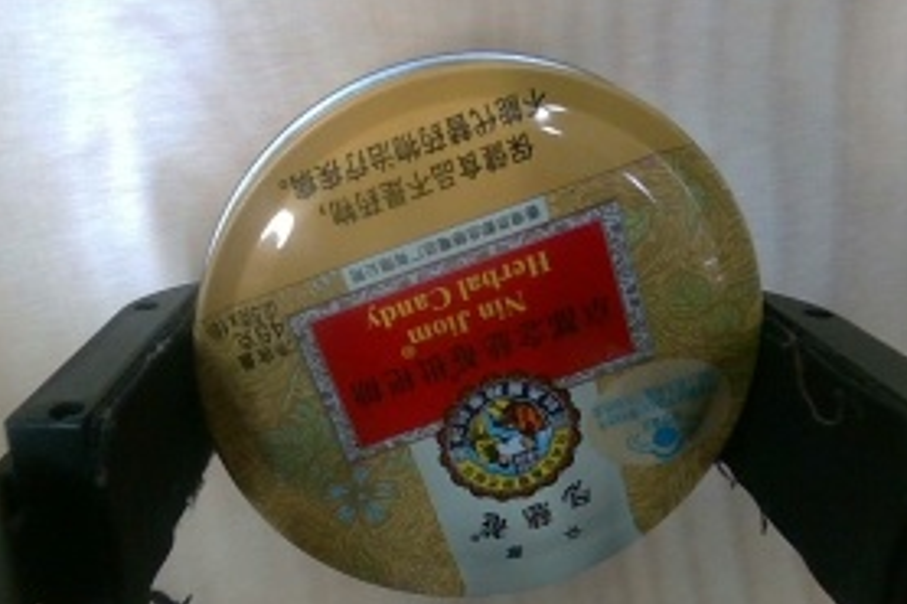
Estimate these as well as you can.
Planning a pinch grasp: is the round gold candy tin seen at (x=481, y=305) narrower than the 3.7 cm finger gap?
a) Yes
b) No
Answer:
b
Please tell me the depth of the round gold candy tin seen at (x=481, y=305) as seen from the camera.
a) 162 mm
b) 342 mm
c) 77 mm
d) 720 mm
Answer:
c
